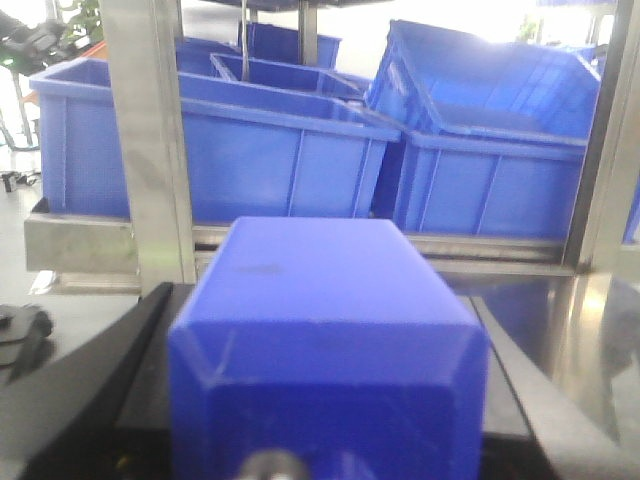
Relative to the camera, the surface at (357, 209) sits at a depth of 28.1 in.
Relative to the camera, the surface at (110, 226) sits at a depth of 23.0 in.
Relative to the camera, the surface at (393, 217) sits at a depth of 28.8 in.
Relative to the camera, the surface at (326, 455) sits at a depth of 2.7 in.
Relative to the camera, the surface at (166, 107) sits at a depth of 20.1 in.
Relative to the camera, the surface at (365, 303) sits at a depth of 3.1 in.
